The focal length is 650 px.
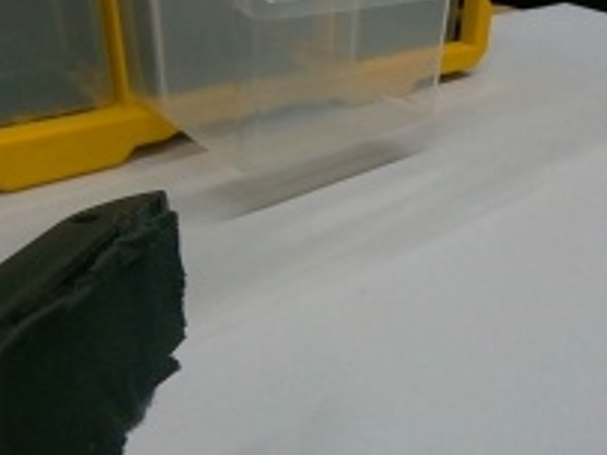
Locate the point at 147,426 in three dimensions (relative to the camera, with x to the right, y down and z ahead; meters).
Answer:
(-0.042, 0.056, 0.196)

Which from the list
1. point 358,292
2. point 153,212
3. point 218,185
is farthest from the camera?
point 218,185

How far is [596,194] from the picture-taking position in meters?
0.308

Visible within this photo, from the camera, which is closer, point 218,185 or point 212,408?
point 212,408

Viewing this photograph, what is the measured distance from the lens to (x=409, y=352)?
0.217 m

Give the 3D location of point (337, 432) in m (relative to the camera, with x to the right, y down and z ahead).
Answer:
(0.011, 0.059, 0.191)

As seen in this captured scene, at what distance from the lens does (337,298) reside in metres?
0.242

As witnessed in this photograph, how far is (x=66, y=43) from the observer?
30.7 centimetres

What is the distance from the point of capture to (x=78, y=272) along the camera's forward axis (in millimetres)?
78

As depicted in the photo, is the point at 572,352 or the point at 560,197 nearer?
the point at 572,352

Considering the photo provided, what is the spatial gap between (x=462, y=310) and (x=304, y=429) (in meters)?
0.076

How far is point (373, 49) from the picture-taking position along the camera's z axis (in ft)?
0.918

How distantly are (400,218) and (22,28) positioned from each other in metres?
0.178

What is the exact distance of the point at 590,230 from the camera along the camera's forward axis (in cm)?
27.9

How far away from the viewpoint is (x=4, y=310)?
0.227ft

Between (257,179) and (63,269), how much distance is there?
0.243m

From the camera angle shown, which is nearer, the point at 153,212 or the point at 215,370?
the point at 153,212

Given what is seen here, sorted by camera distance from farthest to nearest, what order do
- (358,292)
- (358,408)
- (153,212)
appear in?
(358,292), (358,408), (153,212)

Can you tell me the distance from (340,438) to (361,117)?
156 millimetres

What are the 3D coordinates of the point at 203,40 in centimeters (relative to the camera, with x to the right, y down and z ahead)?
(-3.7, -7.3, 25.9)

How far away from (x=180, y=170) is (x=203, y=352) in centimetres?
12.8

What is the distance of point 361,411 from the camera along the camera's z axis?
7.74 inches

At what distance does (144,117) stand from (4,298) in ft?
0.874
